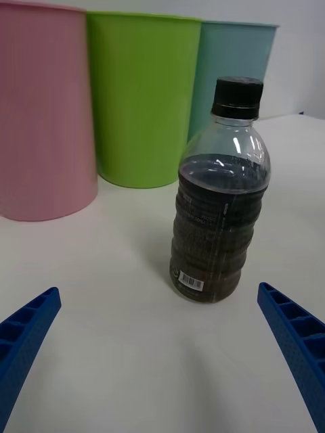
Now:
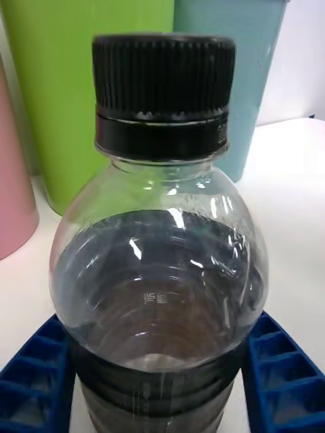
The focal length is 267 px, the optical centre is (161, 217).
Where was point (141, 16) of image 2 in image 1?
[182, 45]
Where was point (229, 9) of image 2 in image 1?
[236, 36]
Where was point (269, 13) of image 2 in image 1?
[264, 38]
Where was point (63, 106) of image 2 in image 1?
[127, 104]
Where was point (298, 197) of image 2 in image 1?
[287, 173]
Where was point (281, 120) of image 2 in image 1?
[275, 116]
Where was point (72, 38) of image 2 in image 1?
[139, 60]
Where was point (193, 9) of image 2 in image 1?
[211, 36]
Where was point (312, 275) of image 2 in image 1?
[295, 218]
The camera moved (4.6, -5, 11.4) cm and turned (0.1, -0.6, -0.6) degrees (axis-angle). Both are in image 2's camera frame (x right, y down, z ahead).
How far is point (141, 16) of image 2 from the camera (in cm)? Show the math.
In image 1: (182, 45)
Lens distortion: small
Without the rotation = (182, 45) rotated by (-0.1, 0.6, 0.6) degrees = (187, 46)
Disparity in x = 187 − 141 = 46 px
Pixels from centre = 187 − 161 = 26 px
Depth = (focal length × move right − pixels from centre × move ahead) ÷ disparity = (267 × 4.6 − 26 × 11.4) ÷ 46 = (1228.2 − 296.4) ÷ 46 = 931.8 ÷ 46 = 20.3 cm
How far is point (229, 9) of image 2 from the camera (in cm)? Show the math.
In image 1: (236, 36)
Lens distortion: small
Without the rotation = (236, 36) rotated by (-0.1, 0.6, 0.6) degrees = (241, 37)
Disparity in y = 37 − 9 = 28 px
Pixels from centre = 37 − 217 = -180 px
Depth = (focal length × move down − pixels from centre × move ahead) ÷ disparity = (267 × (-5) − (-180) × 11.4) ÷ 28 = (-1335 − (-2052)) ÷ 28 = 717 ÷ 28 = 25.6 cm
